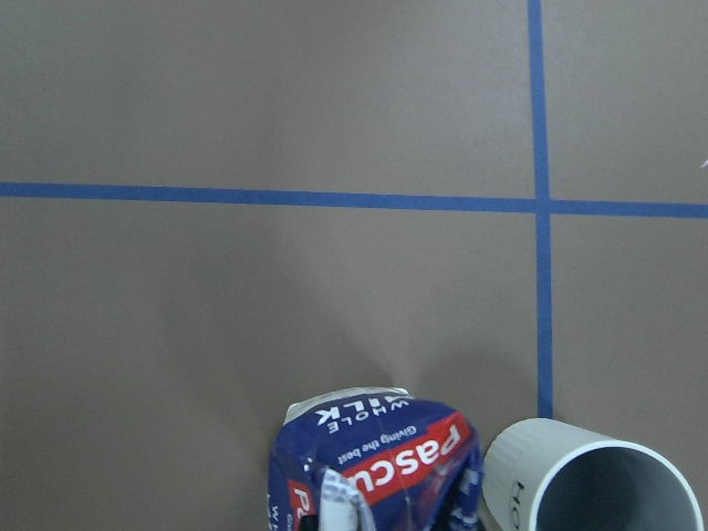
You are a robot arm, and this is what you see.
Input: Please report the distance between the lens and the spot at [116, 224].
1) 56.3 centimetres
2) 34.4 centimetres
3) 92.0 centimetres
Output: 2)
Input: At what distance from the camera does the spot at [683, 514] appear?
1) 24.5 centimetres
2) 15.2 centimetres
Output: 1)
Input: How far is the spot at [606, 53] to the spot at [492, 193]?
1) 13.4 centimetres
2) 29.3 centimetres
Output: 1)
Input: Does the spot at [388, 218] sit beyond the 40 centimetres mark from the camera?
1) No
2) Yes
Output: 1)
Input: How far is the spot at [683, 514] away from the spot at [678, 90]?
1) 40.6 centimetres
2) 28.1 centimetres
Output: 2)
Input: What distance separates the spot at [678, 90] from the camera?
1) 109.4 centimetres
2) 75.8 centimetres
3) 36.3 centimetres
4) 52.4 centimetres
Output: 3)
